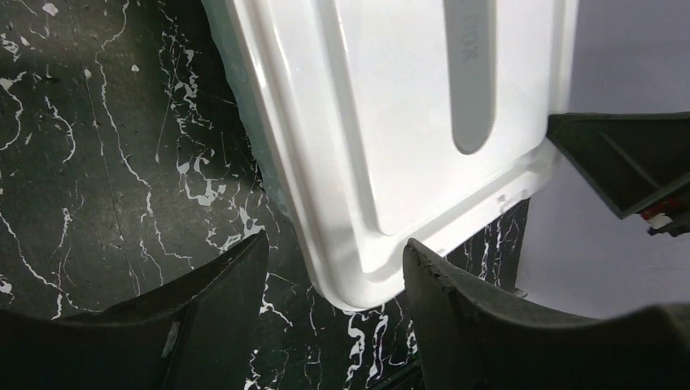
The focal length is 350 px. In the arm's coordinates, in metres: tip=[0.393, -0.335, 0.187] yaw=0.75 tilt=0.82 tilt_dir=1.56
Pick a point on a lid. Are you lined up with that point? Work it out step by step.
Lid: at (410, 88)
Spot straight below the gripper: (327, 237)
Offset right in the picture ≈ 0.047 m
Offset up in the picture ≈ 0.060 m
Picture right, in the arm's axes = (cos(yaw), sin(yaw)) = (cos(0.75), sin(0.75)) = (0.732, 0.682)
Picture up, in the arm's axes = (-sin(yaw), cos(yaw)) = (-0.682, 0.732)
Move = offset right * picture right + offset up * picture up = 0.047 * (0.732, 0.682) + 0.060 * (-0.682, 0.732) = (-0.007, 0.076) m
New position = tip + move = (0.393, -0.335) + (-0.007, 0.076) = (0.386, -0.259) m
Distance to move = sqrt((-0.007)^2 + 0.076^2) = 0.076 m
Lined up (within 0.02 m)? 0.076 >= 0.02, so no
